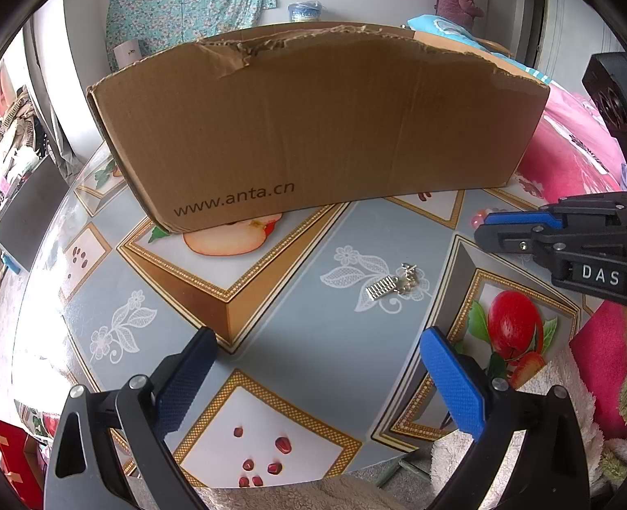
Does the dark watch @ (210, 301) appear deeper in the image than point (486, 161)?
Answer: The camera can't see the dark watch from here.
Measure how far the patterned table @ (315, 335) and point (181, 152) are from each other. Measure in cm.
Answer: Just about 11cm.
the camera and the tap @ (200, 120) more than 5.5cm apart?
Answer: I'd need a view that shows the tap, and this one doesn't.
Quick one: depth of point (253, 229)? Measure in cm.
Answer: Its depth is about 15cm.
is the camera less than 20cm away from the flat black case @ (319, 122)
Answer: I can't tell, because I don't see any flat black case.
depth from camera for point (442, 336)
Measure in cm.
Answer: The camera is 9cm from point (442, 336).
